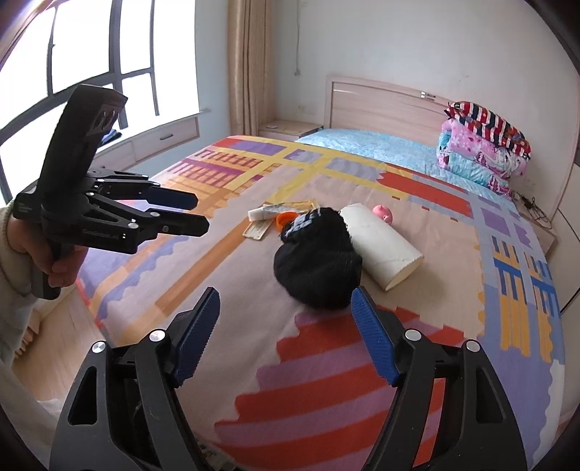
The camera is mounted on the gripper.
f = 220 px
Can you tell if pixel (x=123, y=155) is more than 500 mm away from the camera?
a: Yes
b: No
a: Yes
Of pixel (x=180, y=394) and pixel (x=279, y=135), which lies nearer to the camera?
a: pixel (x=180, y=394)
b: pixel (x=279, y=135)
a: pixel (x=180, y=394)
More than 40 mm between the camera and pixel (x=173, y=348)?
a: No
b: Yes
b: Yes
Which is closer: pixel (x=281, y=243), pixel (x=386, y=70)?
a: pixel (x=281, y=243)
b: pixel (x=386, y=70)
a: pixel (x=281, y=243)
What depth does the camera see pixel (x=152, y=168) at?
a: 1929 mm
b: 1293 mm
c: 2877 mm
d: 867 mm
b: 1293 mm
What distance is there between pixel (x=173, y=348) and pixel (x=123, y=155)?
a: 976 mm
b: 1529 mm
b: 1529 mm
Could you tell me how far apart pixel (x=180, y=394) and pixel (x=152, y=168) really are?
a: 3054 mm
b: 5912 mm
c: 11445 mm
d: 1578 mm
d: 1578 mm
